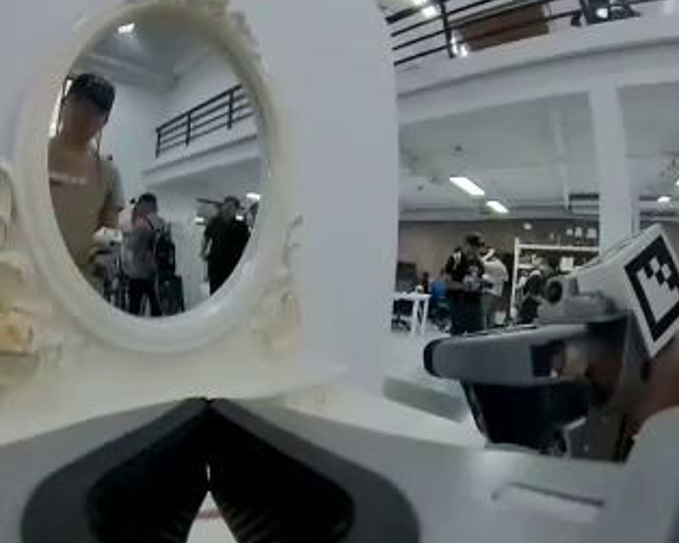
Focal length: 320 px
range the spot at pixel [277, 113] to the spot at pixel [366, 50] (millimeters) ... 669
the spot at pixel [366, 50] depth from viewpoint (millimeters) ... 1163
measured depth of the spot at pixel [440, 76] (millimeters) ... 3468
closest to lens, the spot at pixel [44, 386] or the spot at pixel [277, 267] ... spot at pixel [44, 386]
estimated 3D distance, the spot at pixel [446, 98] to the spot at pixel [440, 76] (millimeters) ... 252
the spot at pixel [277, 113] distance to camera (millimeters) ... 757
